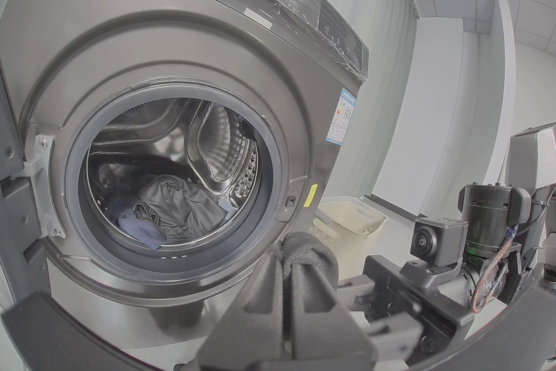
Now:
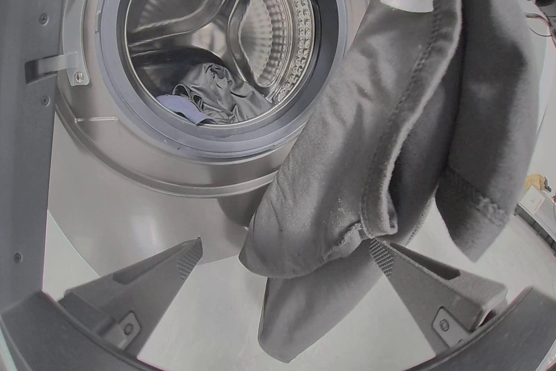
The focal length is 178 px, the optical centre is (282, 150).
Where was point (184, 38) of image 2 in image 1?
[146, 144]
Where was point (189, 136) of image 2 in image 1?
[147, 271]
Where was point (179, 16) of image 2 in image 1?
[142, 122]
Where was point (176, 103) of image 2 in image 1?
[135, 228]
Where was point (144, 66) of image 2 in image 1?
[110, 163]
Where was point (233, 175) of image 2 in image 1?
[185, 290]
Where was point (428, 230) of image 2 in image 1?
hidden
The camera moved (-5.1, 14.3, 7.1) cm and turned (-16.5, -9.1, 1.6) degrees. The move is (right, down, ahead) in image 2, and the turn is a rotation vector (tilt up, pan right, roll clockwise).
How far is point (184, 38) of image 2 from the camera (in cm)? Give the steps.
Same point in image 1: (146, 144)
Lens distortion: too large to triangulate
Depth by eye ≈ 35.2 cm
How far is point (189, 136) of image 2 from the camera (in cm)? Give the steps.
Same point in image 1: (147, 271)
Lens distortion: too large to triangulate
Depth by eye ≈ 21.6 cm
